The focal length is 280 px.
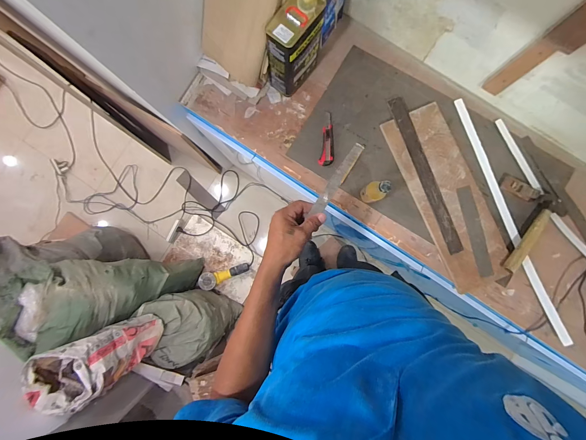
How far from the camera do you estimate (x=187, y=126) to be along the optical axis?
1.116 metres

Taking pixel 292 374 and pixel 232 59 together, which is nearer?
pixel 292 374

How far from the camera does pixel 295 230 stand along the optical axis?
464 millimetres

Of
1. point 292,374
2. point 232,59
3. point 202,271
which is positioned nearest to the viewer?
point 292,374

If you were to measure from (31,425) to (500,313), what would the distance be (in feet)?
5.119

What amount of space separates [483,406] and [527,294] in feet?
3.011

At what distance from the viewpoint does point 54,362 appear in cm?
102.1

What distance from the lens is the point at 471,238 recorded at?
90.6cm

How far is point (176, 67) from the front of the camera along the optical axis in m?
0.878

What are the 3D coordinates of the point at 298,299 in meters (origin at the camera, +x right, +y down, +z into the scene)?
(0.010, 0.157, 0.551)

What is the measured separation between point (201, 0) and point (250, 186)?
1.063 meters

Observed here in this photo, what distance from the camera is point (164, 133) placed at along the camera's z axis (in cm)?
162.0

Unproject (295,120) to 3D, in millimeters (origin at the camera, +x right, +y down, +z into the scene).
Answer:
(9, -338, 954)

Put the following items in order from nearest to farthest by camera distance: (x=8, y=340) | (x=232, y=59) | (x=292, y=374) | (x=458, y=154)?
1. (x=292, y=374)
2. (x=232, y=59)
3. (x=458, y=154)
4. (x=8, y=340)

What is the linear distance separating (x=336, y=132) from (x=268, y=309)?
68.4 centimetres

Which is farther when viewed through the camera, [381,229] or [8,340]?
[8,340]

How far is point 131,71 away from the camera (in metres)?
0.780

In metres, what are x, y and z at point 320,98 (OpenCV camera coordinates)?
(0.095, -0.416, 0.959)

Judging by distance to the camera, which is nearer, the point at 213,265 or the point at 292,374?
the point at 292,374

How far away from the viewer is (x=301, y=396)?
267mm

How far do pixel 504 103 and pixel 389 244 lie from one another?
0.583m

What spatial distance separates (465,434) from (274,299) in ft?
1.043

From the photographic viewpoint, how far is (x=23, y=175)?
71.92 inches
